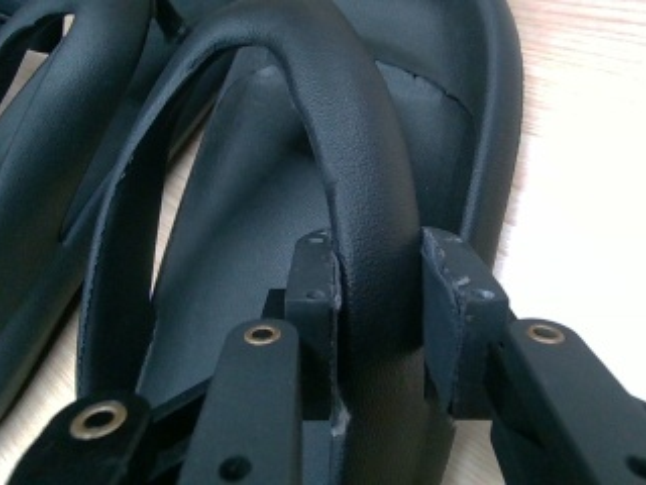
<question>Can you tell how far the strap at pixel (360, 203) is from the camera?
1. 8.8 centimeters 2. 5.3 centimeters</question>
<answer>1</answer>
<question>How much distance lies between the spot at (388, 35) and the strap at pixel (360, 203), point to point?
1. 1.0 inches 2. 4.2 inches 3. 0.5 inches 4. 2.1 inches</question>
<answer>2</answer>
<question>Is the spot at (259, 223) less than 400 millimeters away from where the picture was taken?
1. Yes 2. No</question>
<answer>1</answer>
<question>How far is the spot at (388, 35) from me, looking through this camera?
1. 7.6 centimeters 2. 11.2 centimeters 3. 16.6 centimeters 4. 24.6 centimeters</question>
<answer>3</answer>
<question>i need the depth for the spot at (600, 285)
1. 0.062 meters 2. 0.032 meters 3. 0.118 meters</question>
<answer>3</answer>
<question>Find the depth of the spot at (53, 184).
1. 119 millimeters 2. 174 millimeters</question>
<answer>2</answer>
